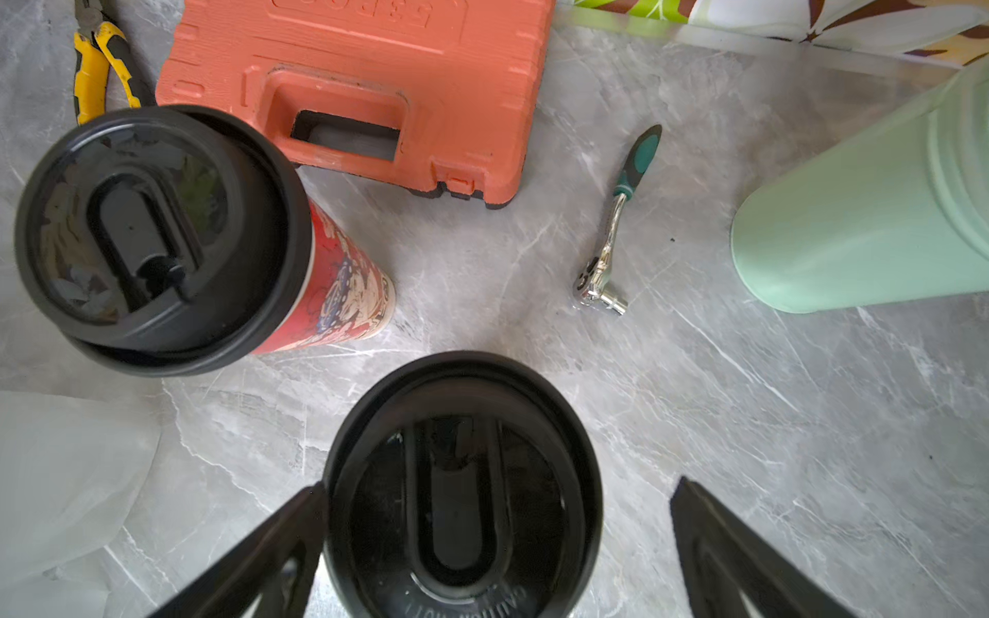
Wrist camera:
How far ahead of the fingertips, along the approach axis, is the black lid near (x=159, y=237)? 3.8 centimetres
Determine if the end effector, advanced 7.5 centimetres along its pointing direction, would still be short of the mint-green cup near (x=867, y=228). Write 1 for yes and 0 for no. 1
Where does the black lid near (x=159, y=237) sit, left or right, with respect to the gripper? left
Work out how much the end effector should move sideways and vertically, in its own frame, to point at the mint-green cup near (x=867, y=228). 20.3 centimetres to the right, then 4.0 centimetres up
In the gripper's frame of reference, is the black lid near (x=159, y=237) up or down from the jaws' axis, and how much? 5.9 centimetres up
